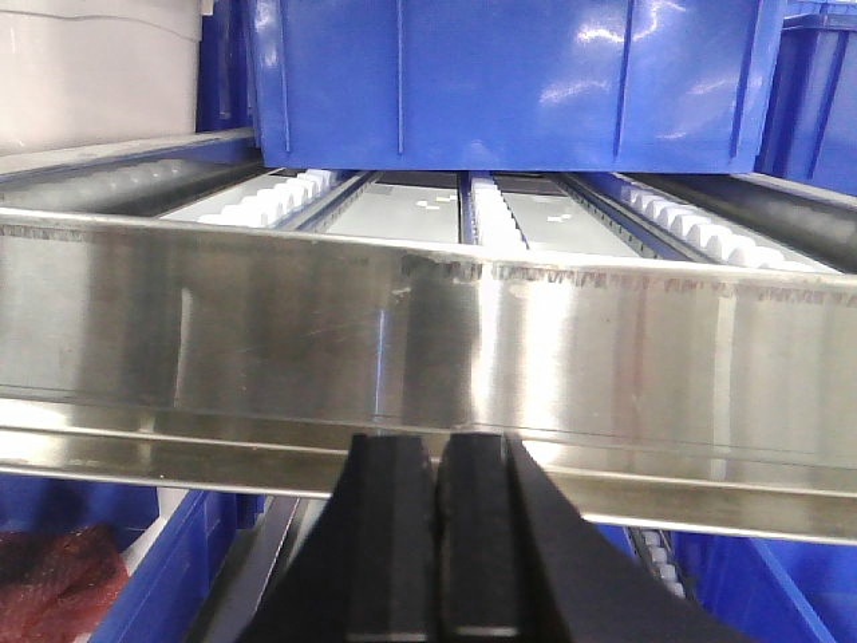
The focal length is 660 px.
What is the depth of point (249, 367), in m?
0.223
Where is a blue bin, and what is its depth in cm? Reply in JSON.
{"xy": [509, 79], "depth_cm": 55.1}
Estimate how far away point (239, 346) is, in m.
0.222
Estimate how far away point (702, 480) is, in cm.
23.1
